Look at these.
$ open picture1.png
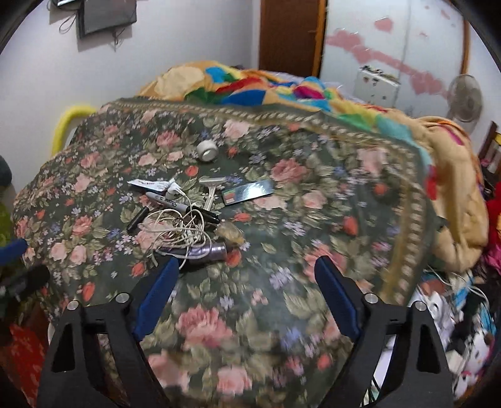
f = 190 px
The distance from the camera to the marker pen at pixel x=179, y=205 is 26.0 centimetres.
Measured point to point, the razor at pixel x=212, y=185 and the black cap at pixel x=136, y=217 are 12.7 centimetres apart.
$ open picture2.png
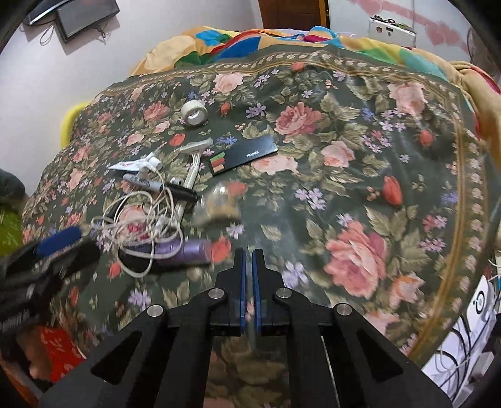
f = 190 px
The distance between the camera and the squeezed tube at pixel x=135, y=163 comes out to 23.3 centimetres.
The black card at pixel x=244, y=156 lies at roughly 20.1 centimetres from the camera.
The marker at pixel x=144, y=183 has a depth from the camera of 20.0 centimetres.
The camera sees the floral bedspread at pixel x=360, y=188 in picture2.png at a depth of 15.4 centimetres.
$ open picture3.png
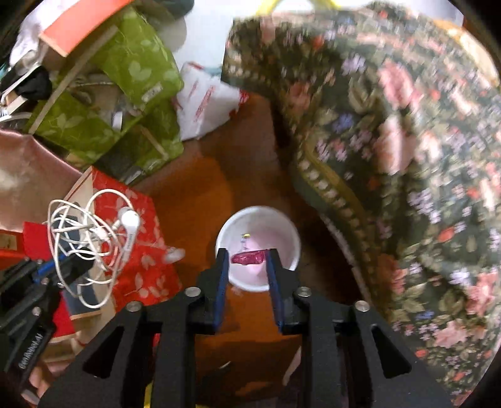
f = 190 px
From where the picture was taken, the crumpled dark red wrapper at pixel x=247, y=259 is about 12.7 centimetres away.
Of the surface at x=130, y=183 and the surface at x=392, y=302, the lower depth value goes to the surface at x=392, y=302.
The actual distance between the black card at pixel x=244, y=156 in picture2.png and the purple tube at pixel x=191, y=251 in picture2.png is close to 11.3 centimetres.
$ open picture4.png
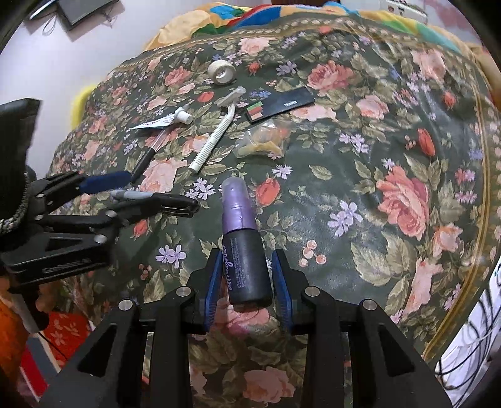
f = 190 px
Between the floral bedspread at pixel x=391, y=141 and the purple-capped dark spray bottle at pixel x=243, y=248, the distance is 16.0 centimetres.
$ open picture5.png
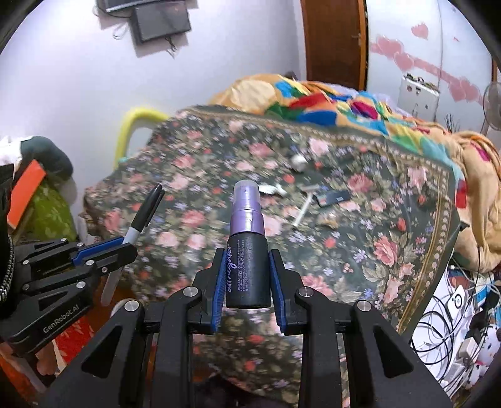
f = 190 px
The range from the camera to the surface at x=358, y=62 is 160.0 centimetres.
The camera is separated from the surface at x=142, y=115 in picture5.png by 102.9 centimetres.
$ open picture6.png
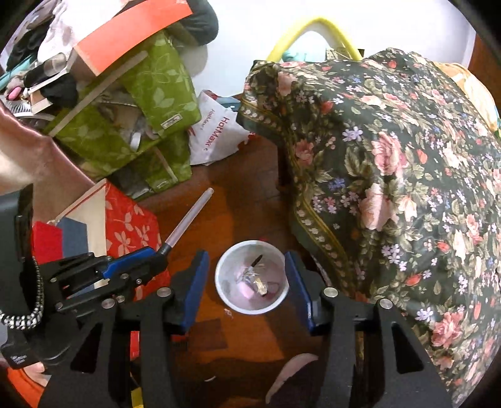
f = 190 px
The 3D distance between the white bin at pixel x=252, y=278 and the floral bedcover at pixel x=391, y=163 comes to 50.8 centimetres.
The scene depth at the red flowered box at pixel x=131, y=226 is 55.3 centimetres.
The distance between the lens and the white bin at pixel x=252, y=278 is 58.0 centimetres.
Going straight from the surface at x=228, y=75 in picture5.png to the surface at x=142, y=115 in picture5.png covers 88.6 centimetres.
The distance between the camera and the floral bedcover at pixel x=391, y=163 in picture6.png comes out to 18.2 centimetres.
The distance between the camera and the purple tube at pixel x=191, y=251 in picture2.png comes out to 14.5 centimetres.
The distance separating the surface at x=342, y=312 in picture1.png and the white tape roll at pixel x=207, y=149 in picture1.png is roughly 31.9 centimetres.
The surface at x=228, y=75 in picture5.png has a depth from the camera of 143.6 centimetres.
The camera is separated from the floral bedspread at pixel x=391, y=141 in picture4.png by 13.0 centimetres.
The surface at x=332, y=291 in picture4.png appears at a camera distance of 10.4 centimetres.
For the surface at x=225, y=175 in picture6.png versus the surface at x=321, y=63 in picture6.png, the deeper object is the surface at x=225, y=175 in picture6.png.
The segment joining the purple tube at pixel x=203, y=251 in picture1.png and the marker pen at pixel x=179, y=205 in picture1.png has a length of 8.4 centimetres.
